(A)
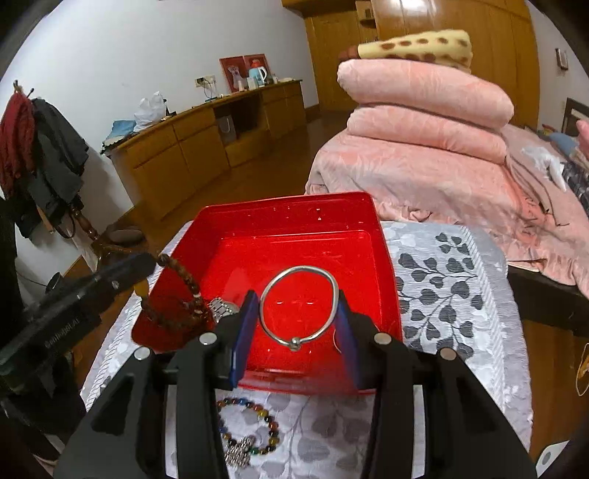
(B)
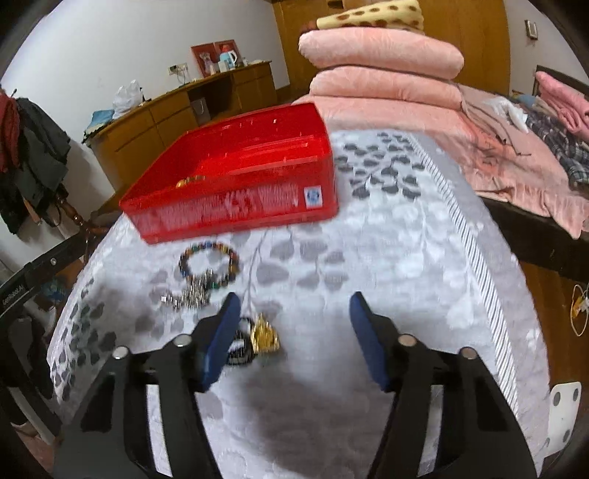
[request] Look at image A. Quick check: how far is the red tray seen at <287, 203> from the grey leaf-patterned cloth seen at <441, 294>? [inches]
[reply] Approx. 9.1 inches.
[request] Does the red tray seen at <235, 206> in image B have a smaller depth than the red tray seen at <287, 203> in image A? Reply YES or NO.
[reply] YES.
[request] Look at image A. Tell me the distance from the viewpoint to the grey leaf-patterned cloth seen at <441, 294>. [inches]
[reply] Approx. 8.6 inches.
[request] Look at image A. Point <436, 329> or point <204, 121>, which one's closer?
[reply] Point <436, 329>.
